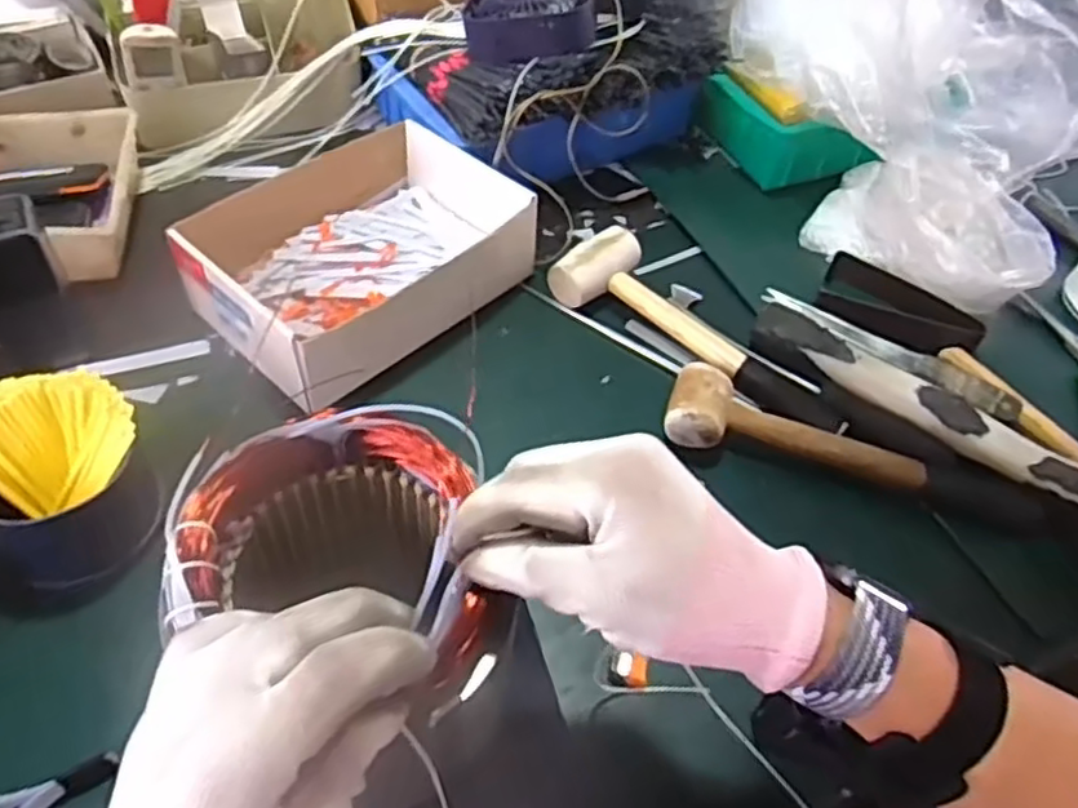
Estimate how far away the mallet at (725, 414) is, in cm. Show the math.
Edge pixels: (668, 397), (1048, 524)
Real size ≈ 28.8 cm
Size in the image = √((1048 - 668)² + (524 - 397)²) = 401 px
Focal length ≈ 830 px
Depth = focal length · real size / size in the image = 830 · 28.8 / 401 = 59.6 cm
